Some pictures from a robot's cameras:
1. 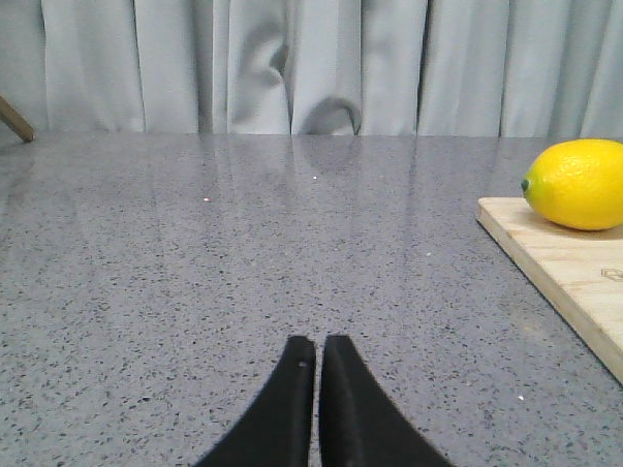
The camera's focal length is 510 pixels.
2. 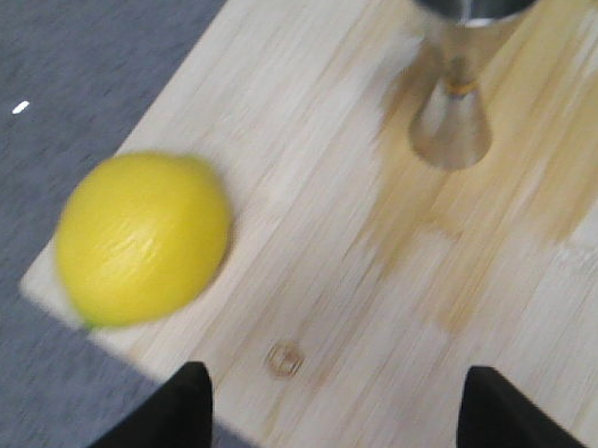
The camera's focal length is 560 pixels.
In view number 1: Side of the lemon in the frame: right.
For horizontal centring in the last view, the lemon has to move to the right.
